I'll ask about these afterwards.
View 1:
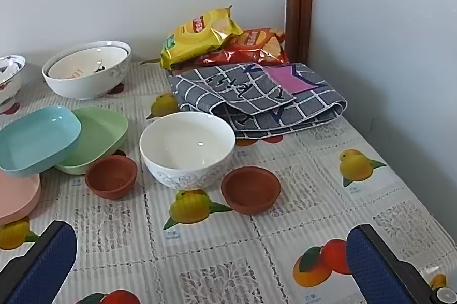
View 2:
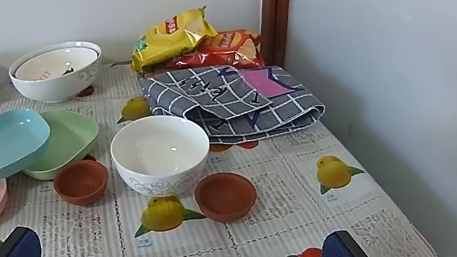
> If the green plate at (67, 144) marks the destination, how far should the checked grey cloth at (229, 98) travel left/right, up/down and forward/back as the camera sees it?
left by 10.3 in, down by 3.0 in, back by 1.8 in
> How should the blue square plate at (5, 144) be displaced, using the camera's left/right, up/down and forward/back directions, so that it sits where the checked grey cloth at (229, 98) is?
right by 13.7 in, up by 3.0 in, forward by 4.0 in
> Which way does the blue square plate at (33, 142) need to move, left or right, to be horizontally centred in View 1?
right
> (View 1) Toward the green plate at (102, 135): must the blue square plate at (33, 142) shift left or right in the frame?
right
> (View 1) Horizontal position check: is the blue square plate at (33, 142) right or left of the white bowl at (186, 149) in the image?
left
